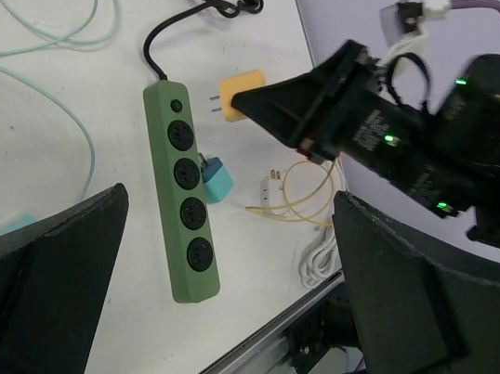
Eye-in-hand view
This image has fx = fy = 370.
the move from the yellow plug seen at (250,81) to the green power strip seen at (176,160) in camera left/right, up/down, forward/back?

0.081 m to the left / 0.074 m down / 0.066 m forward

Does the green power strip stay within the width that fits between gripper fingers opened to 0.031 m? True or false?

false

